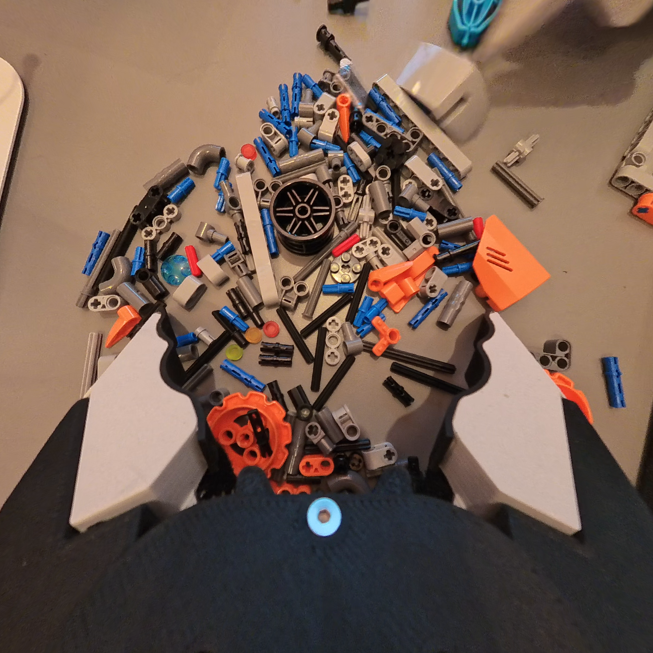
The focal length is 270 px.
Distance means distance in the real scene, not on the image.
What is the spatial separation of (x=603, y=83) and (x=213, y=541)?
10.49 inches

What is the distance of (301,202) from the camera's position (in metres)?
0.128

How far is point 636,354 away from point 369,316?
0.134 metres

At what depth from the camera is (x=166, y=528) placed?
0.156ft

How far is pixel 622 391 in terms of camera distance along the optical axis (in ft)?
0.425

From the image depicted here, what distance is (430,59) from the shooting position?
0.142 meters

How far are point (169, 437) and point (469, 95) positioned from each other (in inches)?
7.73

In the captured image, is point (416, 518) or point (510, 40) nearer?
point (416, 518)

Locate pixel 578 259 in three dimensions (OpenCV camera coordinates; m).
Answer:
(0.130, -0.035, 0.142)

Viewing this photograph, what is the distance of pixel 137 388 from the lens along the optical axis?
8.0cm

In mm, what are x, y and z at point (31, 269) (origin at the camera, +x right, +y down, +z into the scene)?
(-154, -29, 143)

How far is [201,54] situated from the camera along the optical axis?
0.157 metres

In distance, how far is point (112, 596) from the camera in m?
0.040

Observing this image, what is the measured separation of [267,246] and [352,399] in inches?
3.41

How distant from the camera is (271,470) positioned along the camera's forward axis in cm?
12.7

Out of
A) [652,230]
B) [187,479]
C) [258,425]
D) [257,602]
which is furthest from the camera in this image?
[652,230]

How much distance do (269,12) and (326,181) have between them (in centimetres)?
11.6

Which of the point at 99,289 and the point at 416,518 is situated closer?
the point at 416,518

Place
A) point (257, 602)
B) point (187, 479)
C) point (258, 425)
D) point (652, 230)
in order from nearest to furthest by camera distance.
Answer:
point (257, 602), point (187, 479), point (258, 425), point (652, 230)

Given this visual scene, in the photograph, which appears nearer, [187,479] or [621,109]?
[187,479]

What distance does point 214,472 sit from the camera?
0.123 meters

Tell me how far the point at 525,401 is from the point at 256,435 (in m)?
0.100

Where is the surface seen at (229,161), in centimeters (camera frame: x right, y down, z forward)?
(-5.3, -9.0, 15.0)
